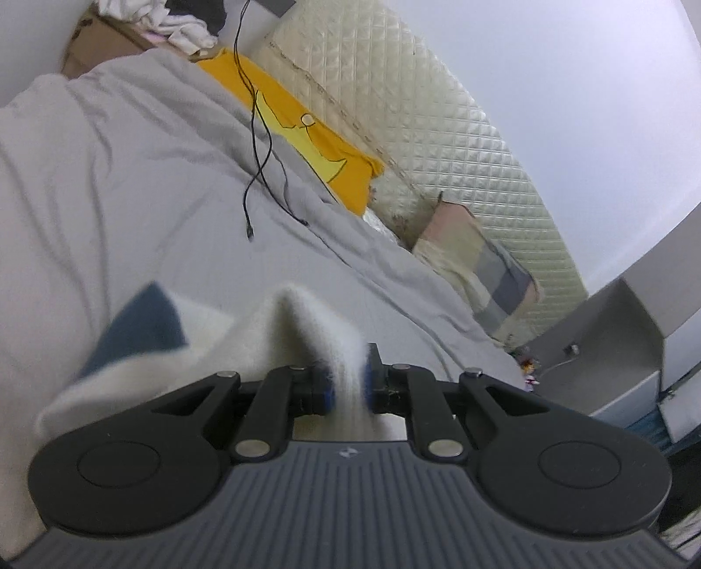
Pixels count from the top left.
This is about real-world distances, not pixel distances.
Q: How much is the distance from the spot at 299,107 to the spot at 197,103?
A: 43.7 cm
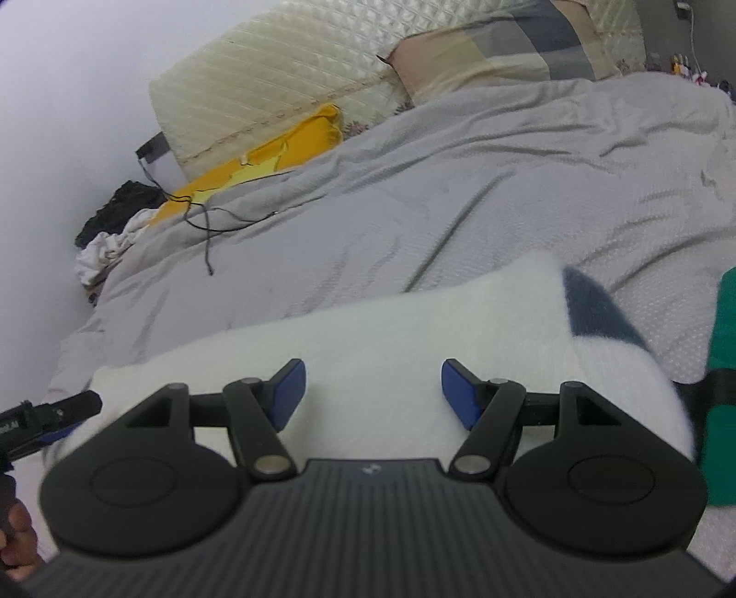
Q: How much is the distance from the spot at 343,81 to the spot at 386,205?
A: 69.3 cm
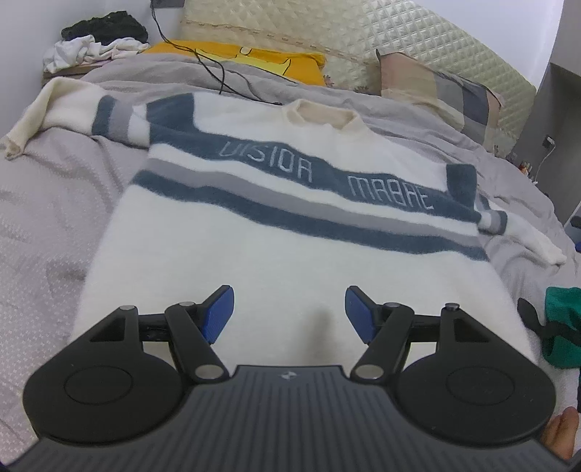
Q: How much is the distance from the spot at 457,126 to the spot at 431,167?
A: 63.5 cm
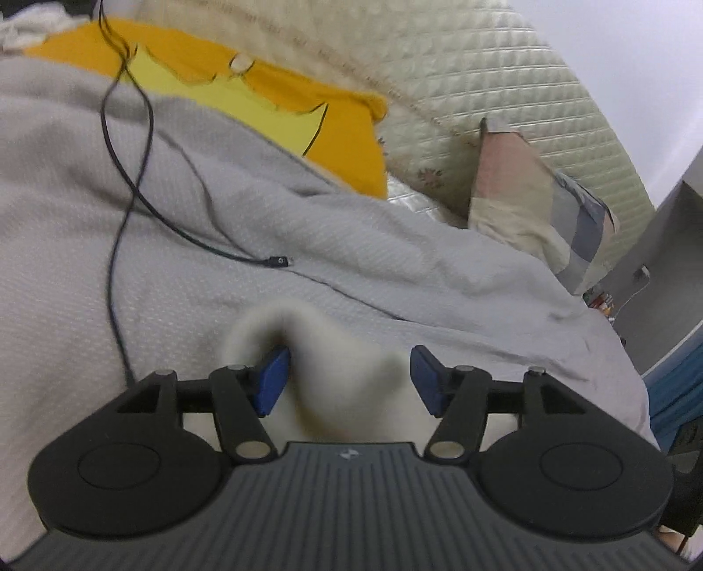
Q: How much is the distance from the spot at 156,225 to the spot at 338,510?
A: 27.6 cm
